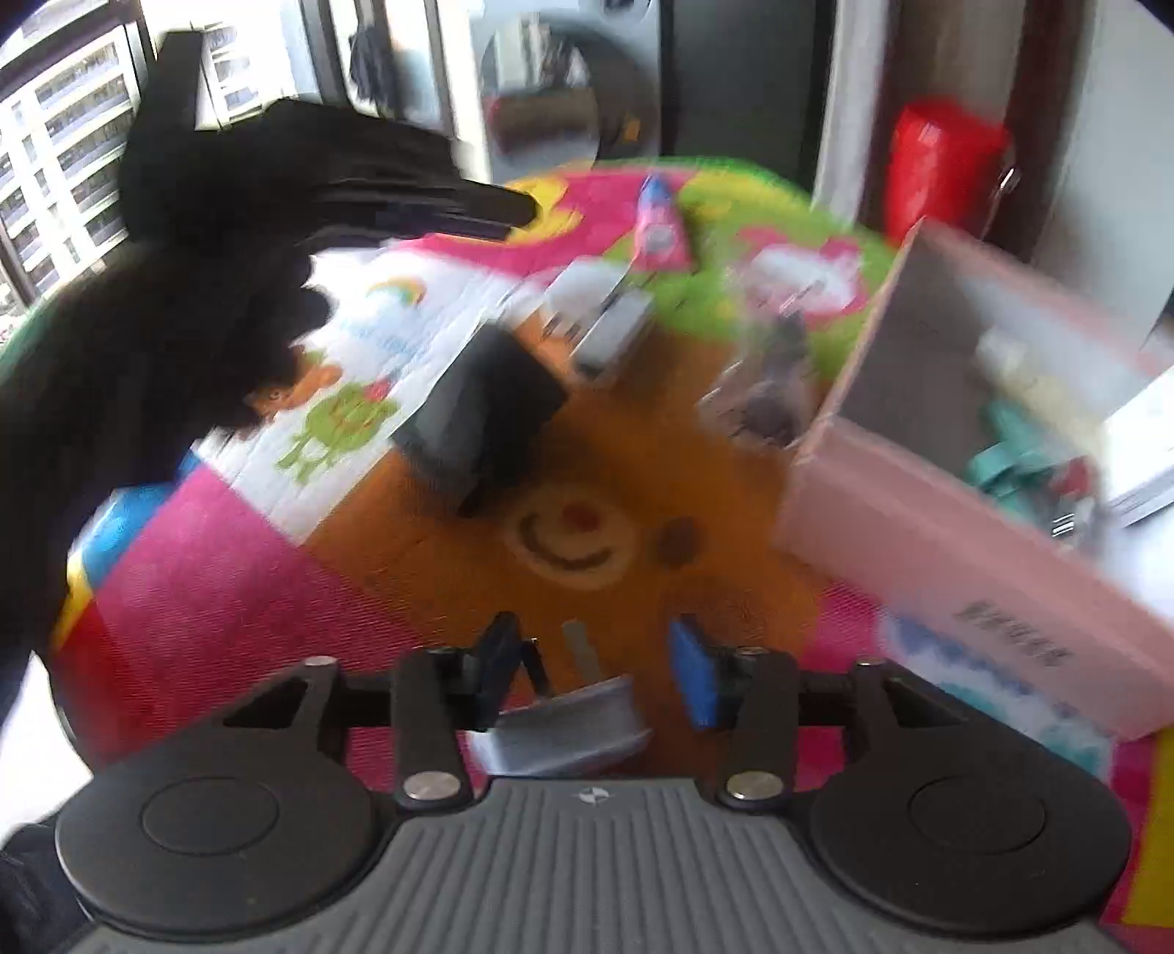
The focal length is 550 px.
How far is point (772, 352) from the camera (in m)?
0.239
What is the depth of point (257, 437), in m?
0.249
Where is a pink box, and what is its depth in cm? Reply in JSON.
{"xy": [976, 529], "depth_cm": 14.2}
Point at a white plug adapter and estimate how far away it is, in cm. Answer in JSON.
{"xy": [562, 727], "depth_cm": 12.3}
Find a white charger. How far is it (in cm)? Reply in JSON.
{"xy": [580, 290], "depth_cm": 27.9}
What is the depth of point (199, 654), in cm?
18.0
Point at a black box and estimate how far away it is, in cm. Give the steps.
Pixel: (481, 404)
Endpoints: (430, 490), (537, 357)
Span in the image = sqrt((537 - 430)**2 + (490 - 357)**2) = 171 px
Physical span ~ 6.9 cm
Distance = focal length * physical span / span in the image = 550 * 6.9 / 171 = 22.2 cm
